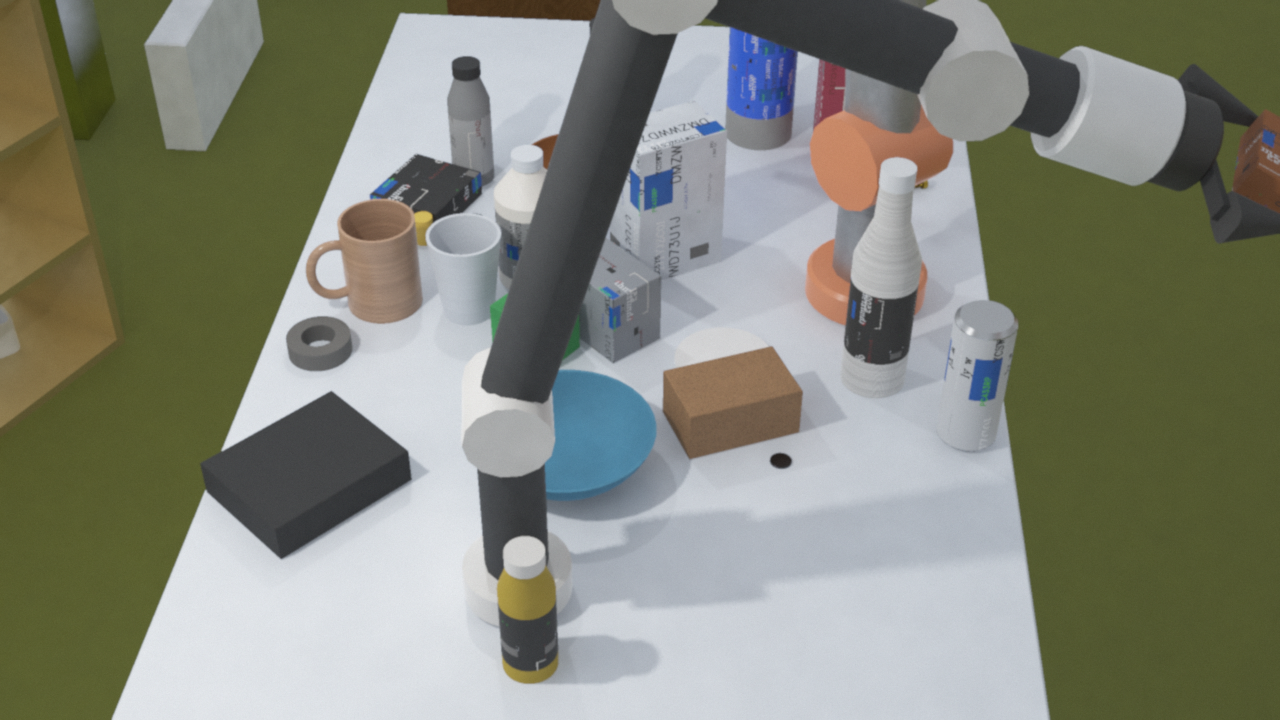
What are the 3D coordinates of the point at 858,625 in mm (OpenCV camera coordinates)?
(172, 209, 1272)

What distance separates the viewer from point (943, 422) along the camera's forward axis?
4.665 feet

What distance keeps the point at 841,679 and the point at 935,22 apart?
0.506 meters

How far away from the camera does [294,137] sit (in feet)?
10.809

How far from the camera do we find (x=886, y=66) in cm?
100.2

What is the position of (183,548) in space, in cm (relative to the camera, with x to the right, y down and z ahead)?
(-37.6, 15.5, 133.2)

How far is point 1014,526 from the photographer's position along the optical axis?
4.452 ft

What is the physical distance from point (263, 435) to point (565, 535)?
0.906 feet

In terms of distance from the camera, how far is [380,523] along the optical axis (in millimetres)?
1356

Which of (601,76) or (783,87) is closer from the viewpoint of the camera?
(601,76)

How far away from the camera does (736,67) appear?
175.8cm

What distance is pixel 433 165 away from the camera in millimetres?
1726

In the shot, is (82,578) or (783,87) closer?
(783,87)

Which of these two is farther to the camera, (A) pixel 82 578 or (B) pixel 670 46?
(A) pixel 82 578

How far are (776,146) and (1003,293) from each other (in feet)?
3.959

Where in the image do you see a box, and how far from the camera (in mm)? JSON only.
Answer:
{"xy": [432, 187], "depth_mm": 1694}

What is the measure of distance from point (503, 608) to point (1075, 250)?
2.074 m

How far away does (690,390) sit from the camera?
141.3 cm
